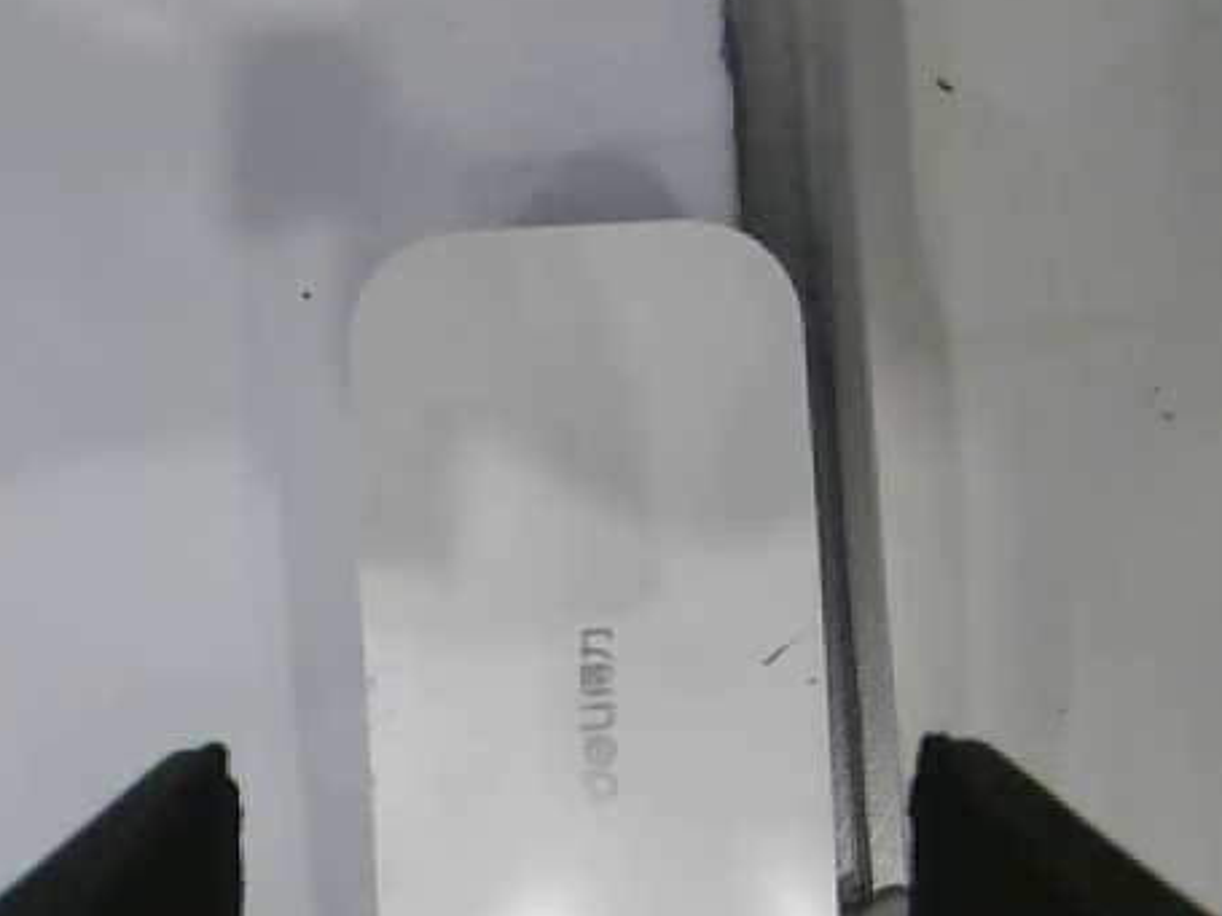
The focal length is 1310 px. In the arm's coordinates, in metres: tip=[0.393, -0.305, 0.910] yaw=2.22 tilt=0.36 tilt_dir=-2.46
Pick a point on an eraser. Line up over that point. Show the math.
Eraser: at (592, 699)
Where the gripper would land: (565, 724)
Error right in the image ≈ 0.003 m
Error up in the image ≈ 0.003 m
Image right, in the arm's axes = (cos(yaw), sin(yaw)) = (cos(2.22), sin(2.22)) = (-0.605, 0.797)
Image up, in the arm's axes = (-sin(yaw), cos(yaw)) = (-0.797, -0.605)
Move = error right × image right + error up × image up = 0.003 × (-0.605, 0.797) + 0.003 × (-0.797, -0.605) = (-0.004, 0.001) m
Goal = tip + move = (0.393, -0.305) + (-0.004, 0.001) = (0.389, -0.304) m
Distance to move = √((-0.004)² + 0.001²) = 0.004 m
Already lined up (within 0.02 m)? 0.004 < 0.02, so yes
